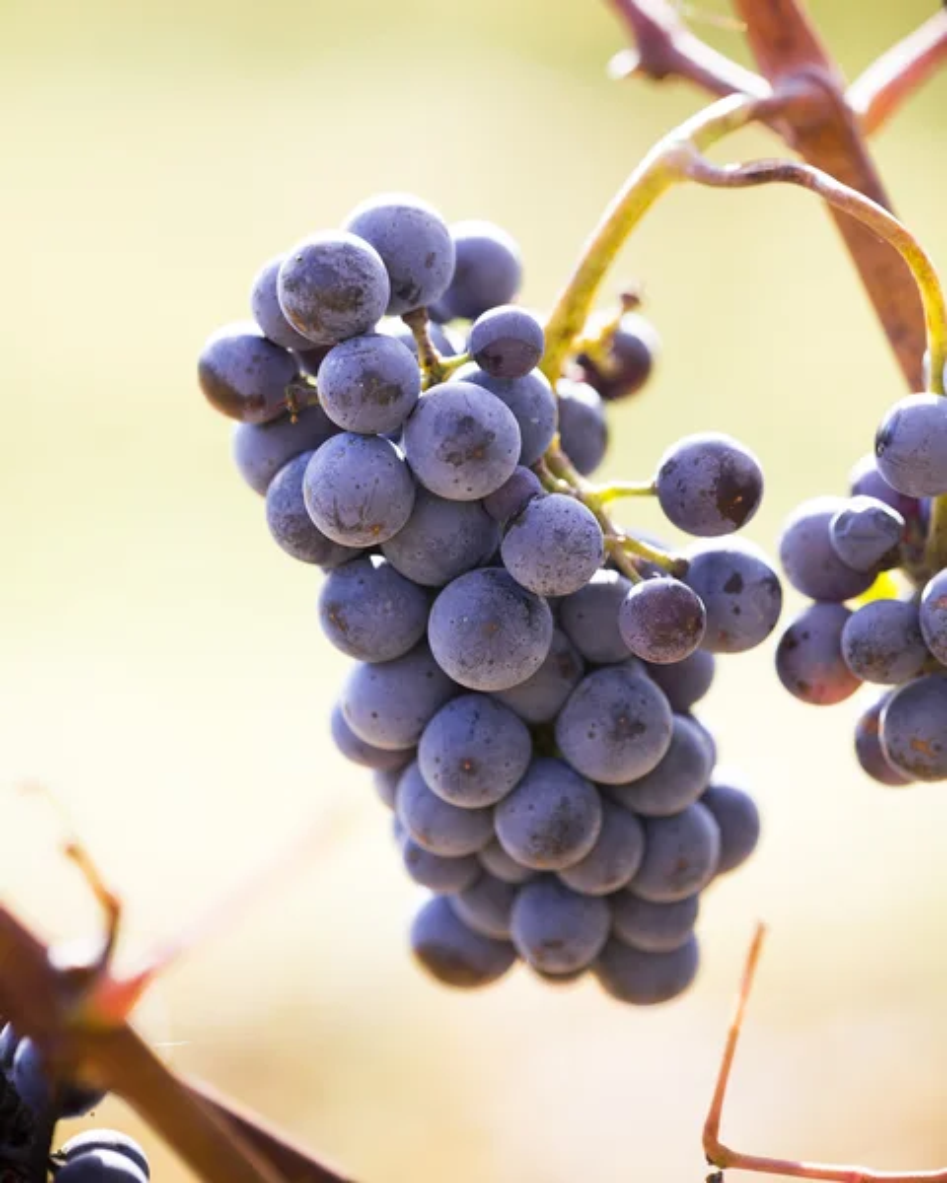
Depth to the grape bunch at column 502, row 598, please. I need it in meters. 0.236
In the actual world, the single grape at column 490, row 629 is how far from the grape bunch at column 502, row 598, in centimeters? 0.4
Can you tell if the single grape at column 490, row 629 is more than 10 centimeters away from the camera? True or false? True
